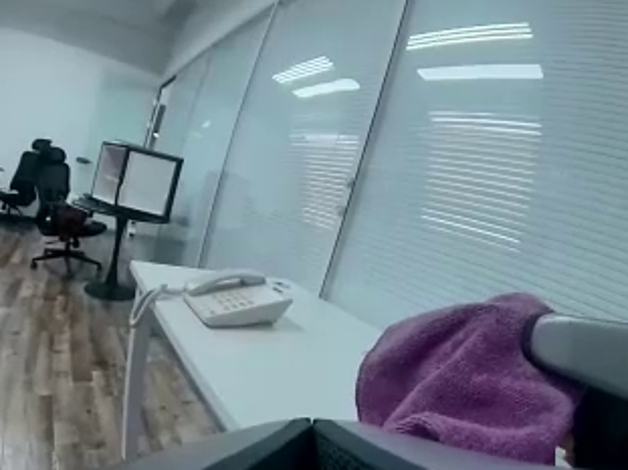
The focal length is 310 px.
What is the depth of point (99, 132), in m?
3.62
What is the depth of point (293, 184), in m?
1.31
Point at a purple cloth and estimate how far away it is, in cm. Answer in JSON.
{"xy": [449, 374], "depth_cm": 12.9}
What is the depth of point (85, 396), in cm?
118.0
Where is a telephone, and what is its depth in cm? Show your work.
Location: (239, 295)
Endpoints: (187, 302), (283, 294)
Apparent size = sqrt((283 - 187)**2 + (302 - 294)**2) = 96 px
Actual size ~ 21.3 cm
Depth = focal length * actual size / apparent size = 310 * 21.3 / 96 = 68.8 cm
